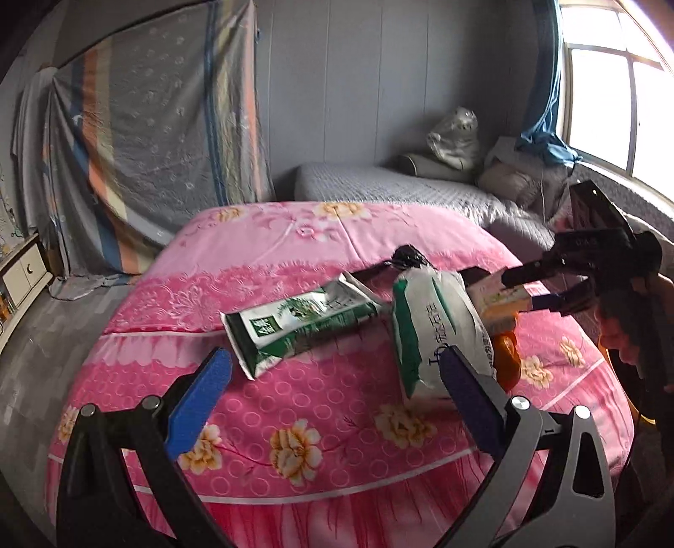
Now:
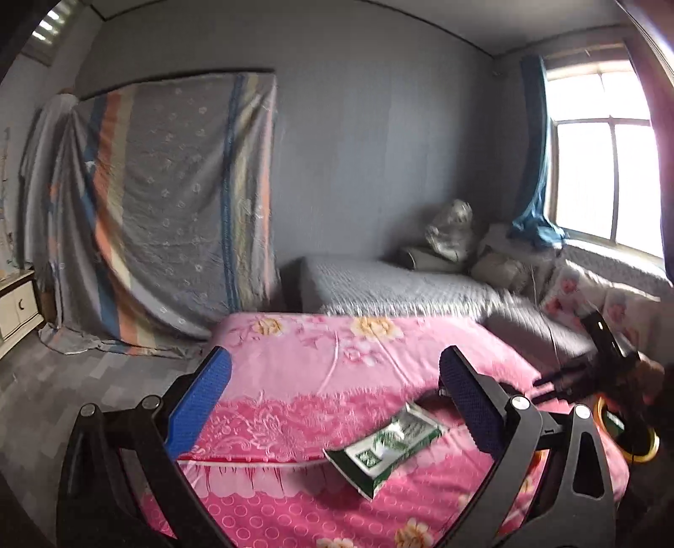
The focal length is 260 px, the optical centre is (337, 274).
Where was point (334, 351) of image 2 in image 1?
[286, 229]
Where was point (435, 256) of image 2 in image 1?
[438, 162]
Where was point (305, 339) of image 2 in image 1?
[260, 221]
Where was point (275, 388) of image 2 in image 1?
[211, 263]
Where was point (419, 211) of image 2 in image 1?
[421, 120]
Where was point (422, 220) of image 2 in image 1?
[424, 128]
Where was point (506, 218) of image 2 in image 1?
[515, 132]
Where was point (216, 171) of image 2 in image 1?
[198, 91]
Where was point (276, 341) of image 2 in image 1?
[230, 225]
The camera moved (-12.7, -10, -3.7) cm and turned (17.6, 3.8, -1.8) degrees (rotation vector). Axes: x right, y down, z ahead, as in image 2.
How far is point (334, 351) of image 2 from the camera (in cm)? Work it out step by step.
Same point in image 1: (286, 229)
Lens distortion: small
Without the rotation = (286, 229) rotated by (-17.6, -3.8, 1.8) degrees = (268, 308)
Parallax in x = 268 - 334 = -66 px
Pixels from centre = 268 - 337 = -69 px
Depth = (focal length · move right - pixels from centre · move ahead) / parallax = (260 · (-12.7) - (-69) · (-3.7)) / (-66) = (-3302 - 255.3) / (-66) = -3557.3 / (-66) = 53.9 cm
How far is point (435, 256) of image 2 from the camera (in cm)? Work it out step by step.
Same point in image 1: (438, 162)
Lens distortion: too large to triangulate
Estimated depth ≈ 195.6 cm
